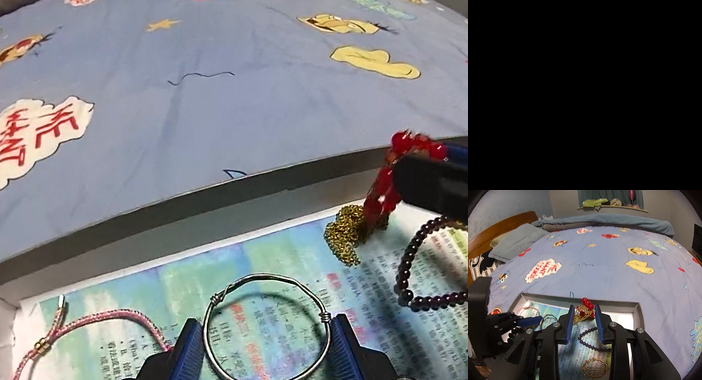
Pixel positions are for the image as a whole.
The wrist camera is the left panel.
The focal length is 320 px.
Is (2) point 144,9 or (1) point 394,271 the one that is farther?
(2) point 144,9

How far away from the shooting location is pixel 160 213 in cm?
12.9

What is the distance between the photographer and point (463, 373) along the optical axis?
0.097m

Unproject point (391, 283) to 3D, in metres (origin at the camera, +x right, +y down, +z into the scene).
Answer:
(0.073, 0.042, 0.131)

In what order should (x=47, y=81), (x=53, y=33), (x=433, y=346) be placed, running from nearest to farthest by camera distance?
(x=433, y=346)
(x=47, y=81)
(x=53, y=33)

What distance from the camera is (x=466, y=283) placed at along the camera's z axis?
0.127m

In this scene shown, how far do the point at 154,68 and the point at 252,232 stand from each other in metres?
0.212

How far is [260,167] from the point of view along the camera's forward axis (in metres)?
0.187

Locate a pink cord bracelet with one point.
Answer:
(81, 336)

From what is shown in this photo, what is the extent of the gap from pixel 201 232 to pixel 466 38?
2.212 feet

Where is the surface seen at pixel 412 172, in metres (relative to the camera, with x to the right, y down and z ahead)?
(0.062, -0.008, 0.100)

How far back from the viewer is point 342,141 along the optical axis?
20.5 cm

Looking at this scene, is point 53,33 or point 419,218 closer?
point 419,218

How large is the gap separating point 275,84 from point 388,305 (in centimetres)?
19.5

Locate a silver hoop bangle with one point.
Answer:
(266, 336)

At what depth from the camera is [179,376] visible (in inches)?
3.12

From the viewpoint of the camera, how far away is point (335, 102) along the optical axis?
238 mm

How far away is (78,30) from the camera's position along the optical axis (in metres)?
0.410

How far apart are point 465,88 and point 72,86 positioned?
1.384 feet

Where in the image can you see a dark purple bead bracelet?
(440, 267)
